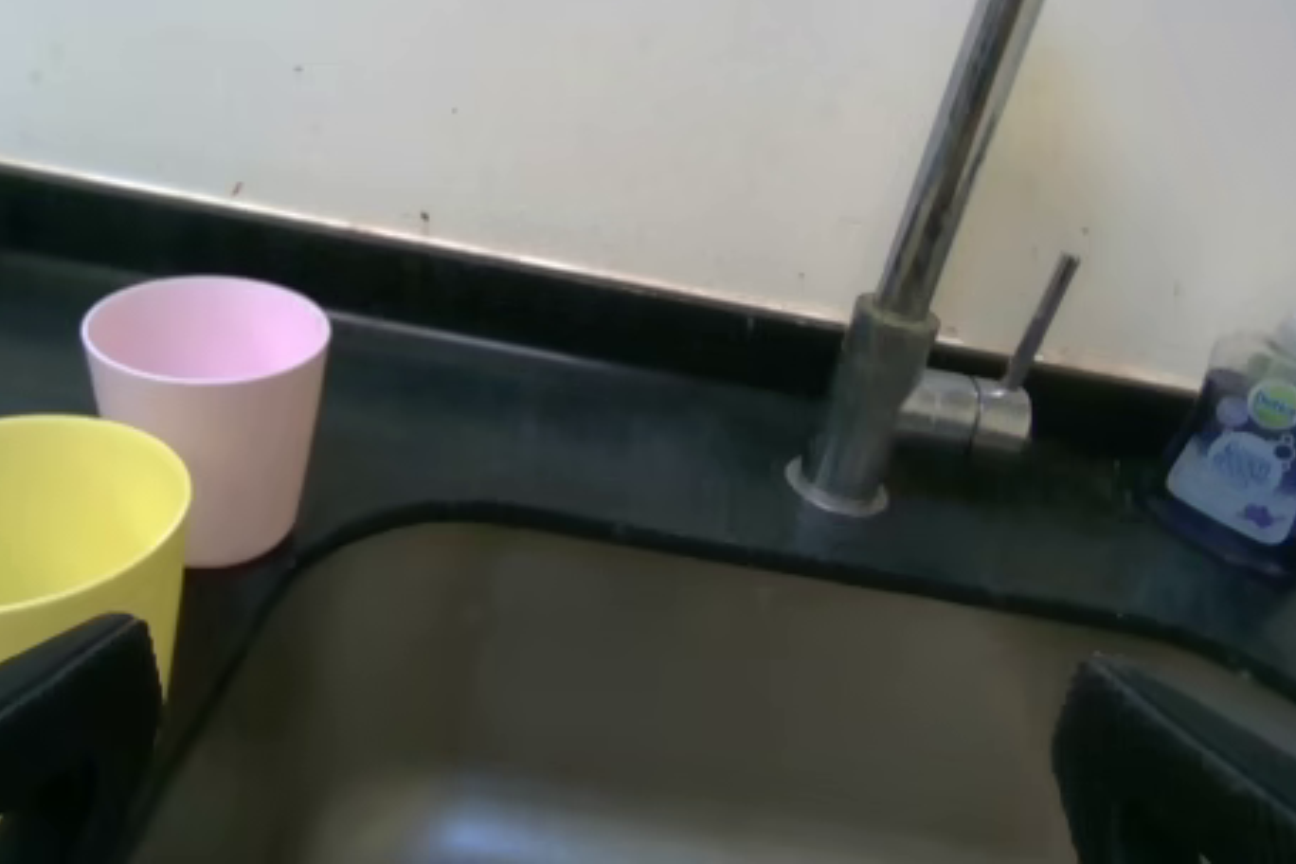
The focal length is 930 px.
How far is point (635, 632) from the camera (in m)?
0.406
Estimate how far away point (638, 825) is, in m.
0.432
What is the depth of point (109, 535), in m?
0.265
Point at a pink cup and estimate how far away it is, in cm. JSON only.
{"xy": [203, 342], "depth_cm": 33.3}
